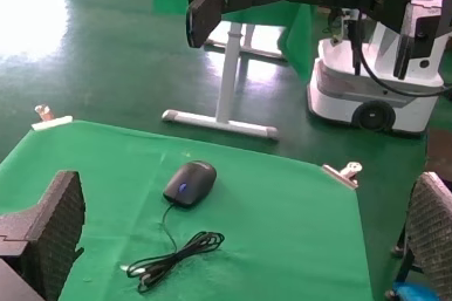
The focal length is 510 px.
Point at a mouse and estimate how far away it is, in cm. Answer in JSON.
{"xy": [191, 182], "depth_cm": 81.2}
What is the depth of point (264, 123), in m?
2.494
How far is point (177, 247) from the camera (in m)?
0.721
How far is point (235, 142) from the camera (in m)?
2.306
